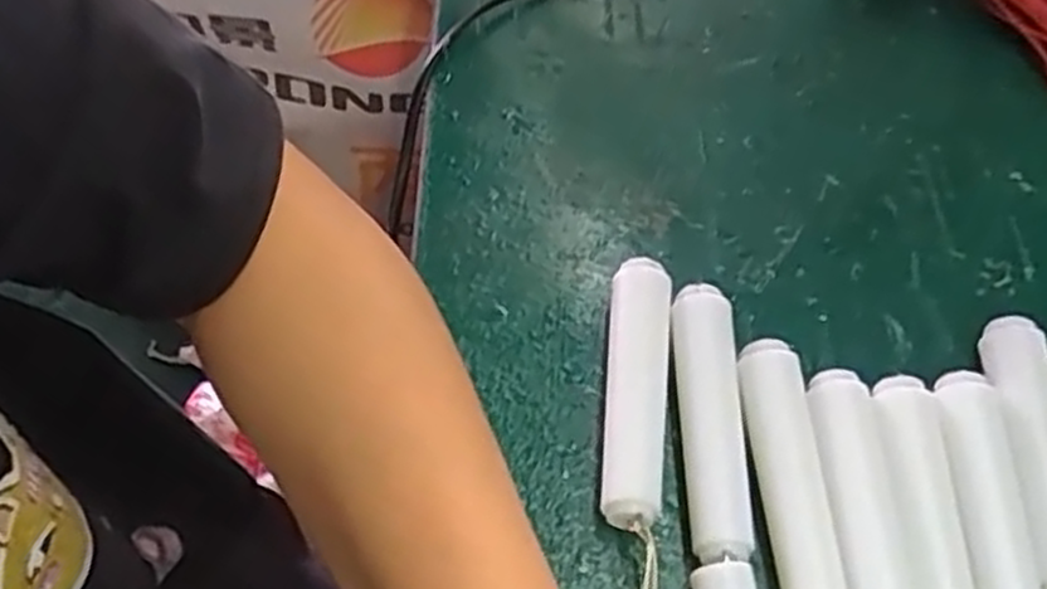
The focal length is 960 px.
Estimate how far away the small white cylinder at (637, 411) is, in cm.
29.8
